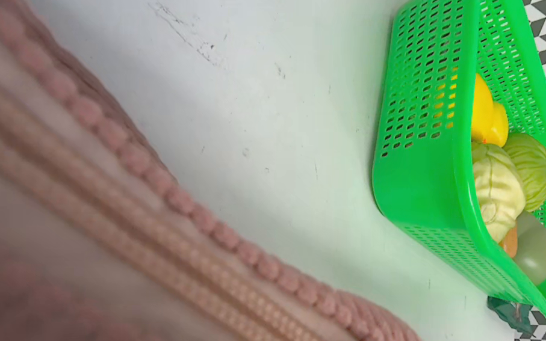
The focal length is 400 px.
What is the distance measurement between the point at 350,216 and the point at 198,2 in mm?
154

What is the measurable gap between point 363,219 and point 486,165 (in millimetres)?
111

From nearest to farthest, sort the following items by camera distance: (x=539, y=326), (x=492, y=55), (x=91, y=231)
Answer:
1. (x=91, y=231)
2. (x=492, y=55)
3. (x=539, y=326)

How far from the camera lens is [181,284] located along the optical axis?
0.297 ft

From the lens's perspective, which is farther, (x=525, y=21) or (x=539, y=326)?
(x=539, y=326)

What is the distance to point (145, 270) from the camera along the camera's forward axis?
90mm

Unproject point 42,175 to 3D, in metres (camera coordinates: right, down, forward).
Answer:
(-0.039, 0.002, 0.090)

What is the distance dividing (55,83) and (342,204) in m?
0.216

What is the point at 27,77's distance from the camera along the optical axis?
0.094 metres

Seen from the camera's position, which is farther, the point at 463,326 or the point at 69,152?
the point at 463,326

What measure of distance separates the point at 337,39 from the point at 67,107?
0.812 ft

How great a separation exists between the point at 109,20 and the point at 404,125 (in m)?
0.184

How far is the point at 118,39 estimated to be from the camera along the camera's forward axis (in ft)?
0.650

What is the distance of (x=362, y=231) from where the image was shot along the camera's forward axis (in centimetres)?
30.1

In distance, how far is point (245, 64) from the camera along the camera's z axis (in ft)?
0.809

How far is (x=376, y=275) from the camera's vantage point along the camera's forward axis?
12.06 inches

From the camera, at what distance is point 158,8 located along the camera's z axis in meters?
0.214

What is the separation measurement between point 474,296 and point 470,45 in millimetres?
303

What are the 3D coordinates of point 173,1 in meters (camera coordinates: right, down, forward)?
(-0.041, -0.072, 0.220)

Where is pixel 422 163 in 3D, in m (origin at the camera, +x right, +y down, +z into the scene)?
(0.102, -0.005, 0.262)

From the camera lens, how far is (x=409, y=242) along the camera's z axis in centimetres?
34.4

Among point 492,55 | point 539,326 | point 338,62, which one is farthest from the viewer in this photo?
point 539,326
